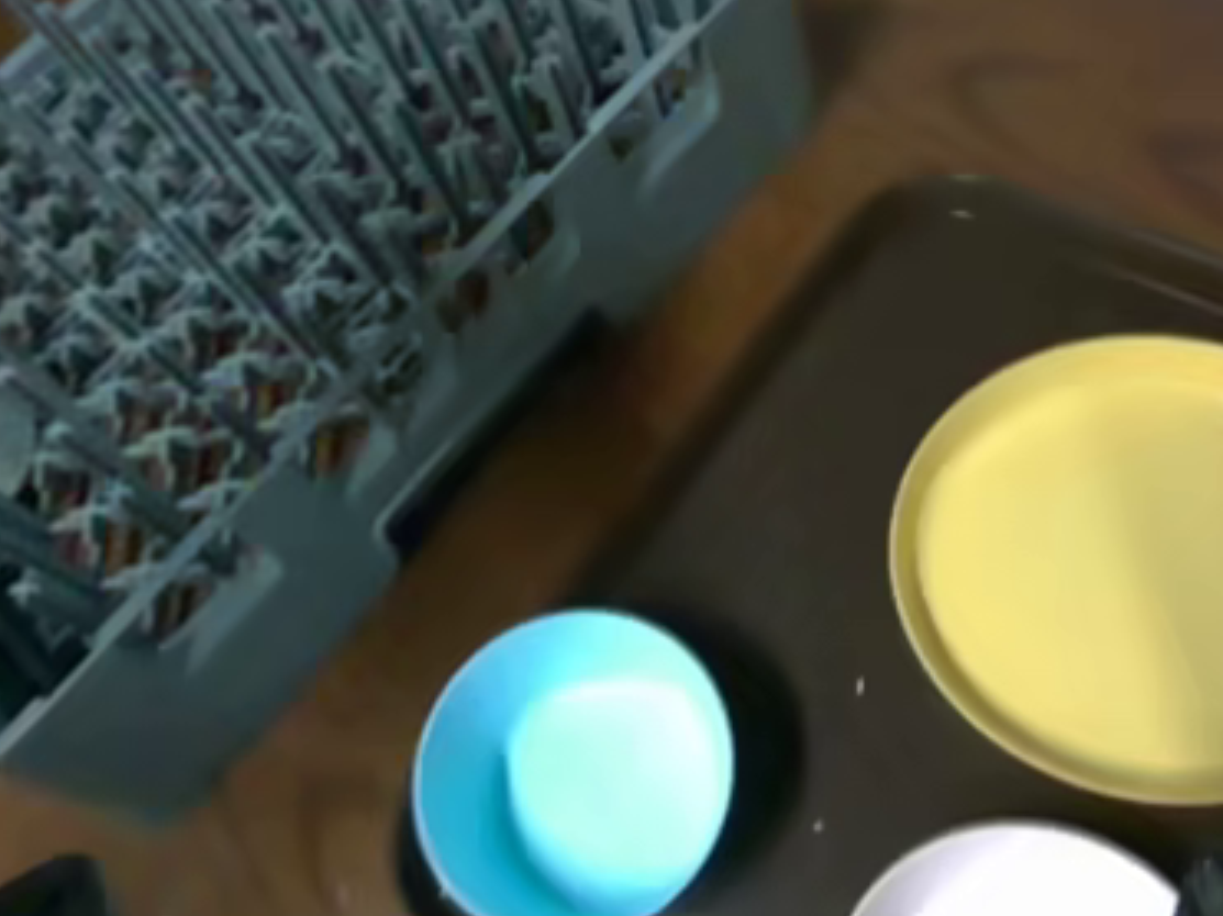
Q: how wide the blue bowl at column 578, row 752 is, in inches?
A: I'd say 4.7 inches.
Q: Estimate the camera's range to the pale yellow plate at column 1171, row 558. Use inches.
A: Roughly 15.9 inches from the viewpoint.
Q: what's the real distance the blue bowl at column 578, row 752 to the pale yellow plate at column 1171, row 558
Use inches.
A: About 9.4 inches, straight-line.
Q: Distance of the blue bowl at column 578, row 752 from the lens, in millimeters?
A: It's roughly 429 millimeters from the lens.
